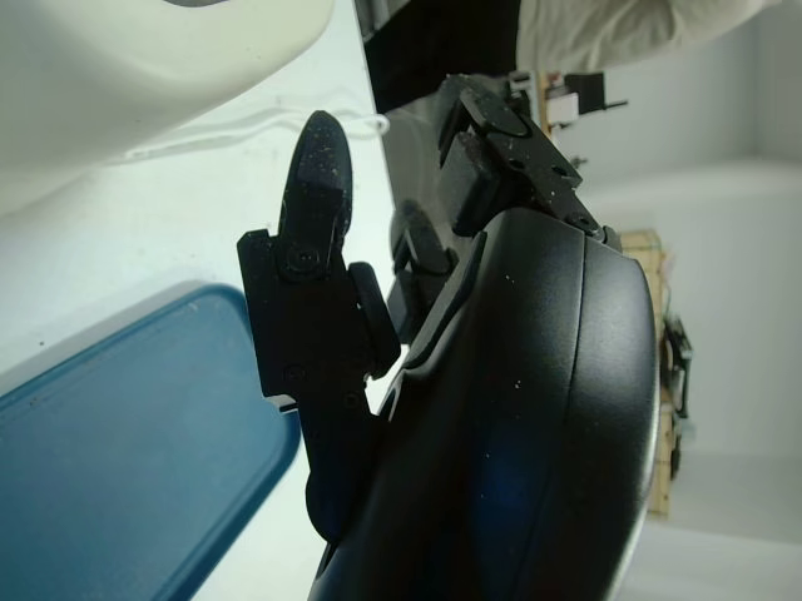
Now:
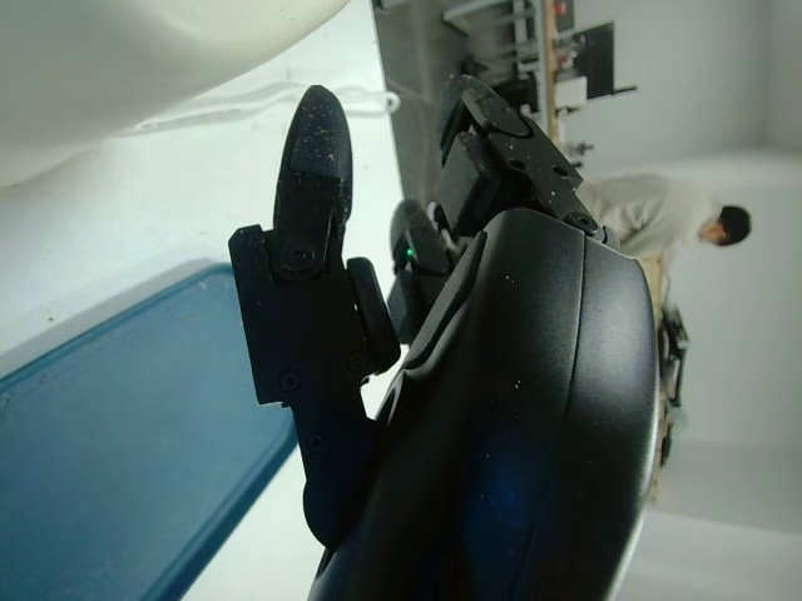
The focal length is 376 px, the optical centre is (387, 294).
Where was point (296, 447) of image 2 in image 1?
[290, 467]
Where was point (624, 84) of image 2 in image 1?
[615, 99]
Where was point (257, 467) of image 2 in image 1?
[250, 488]
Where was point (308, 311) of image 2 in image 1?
moved
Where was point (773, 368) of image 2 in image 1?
[779, 376]
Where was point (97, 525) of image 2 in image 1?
[86, 548]
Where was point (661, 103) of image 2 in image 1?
[651, 117]
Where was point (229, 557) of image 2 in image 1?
[222, 581]
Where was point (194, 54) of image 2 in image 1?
[163, 93]
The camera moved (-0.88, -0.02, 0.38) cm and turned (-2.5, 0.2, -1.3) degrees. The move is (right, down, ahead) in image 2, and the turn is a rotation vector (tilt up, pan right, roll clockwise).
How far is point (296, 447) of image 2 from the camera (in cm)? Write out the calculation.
In image 1: (290, 467)
Lens distortion: small
Without the rotation = (290, 467) rotated by (2.5, -0.2, 1.3) degrees = (287, 445)
Disparity in x = 287 - 296 = -9 px, too small to triangulate
Depth by eye ~ 31.5 cm
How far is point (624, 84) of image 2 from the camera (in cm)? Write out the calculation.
In image 1: (615, 99)
Lens distortion: small
Without the rotation = (615, 99) rotated by (2.5, -0.2, 1.3) degrees = (623, 84)
Disparity in x = 623 - 624 = -1 px, too small to triangulate
Depth by eye ~ 367.0 cm
